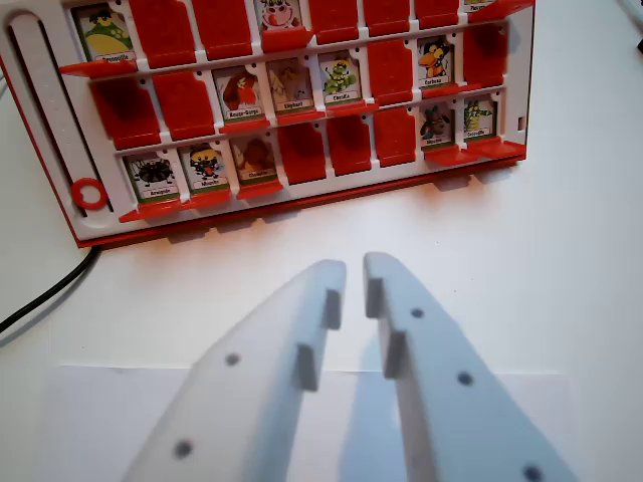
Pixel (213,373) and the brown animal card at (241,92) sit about 7.3 inches from each other.
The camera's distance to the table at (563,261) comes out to 9.1 inches.
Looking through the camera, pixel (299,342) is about 2.8 inches away.
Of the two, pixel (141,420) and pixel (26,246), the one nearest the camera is pixel (141,420).
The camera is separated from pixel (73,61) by 7.2 inches.
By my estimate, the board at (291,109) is 8.6 inches from the camera.
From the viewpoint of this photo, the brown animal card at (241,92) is 8.3 inches away.
